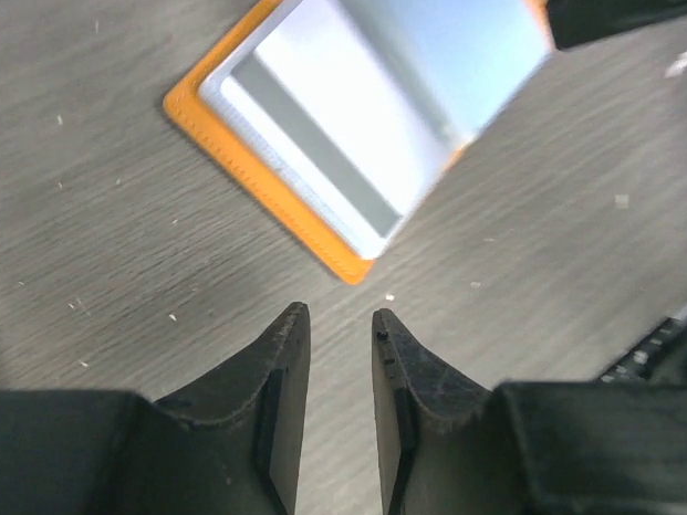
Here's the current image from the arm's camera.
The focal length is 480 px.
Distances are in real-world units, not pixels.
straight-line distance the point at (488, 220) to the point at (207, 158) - 140 mm.
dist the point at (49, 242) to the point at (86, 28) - 73 mm.
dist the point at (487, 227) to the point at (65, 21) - 194 mm.
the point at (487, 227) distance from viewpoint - 241 mm.
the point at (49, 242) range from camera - 163 mm.
